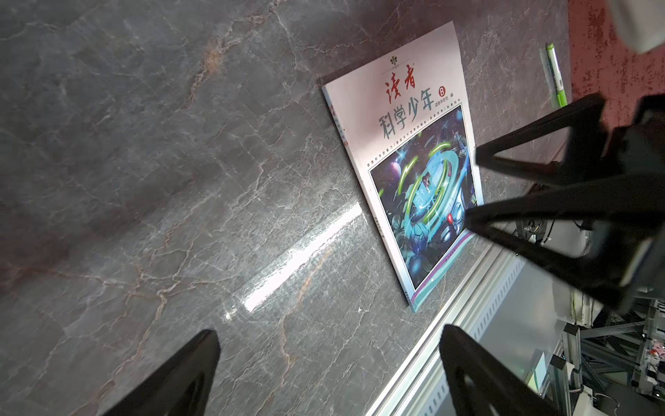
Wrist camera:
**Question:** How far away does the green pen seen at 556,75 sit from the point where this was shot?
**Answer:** 18.4 inches

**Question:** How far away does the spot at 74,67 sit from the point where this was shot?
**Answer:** 4.9 inches

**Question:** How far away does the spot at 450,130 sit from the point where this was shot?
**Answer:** 12.1 inches

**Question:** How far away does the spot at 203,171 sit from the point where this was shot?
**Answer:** 6.4 inches

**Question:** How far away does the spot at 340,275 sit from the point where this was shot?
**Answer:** 9.2 inches

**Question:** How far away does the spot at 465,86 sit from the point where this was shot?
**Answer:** 12.5 inches

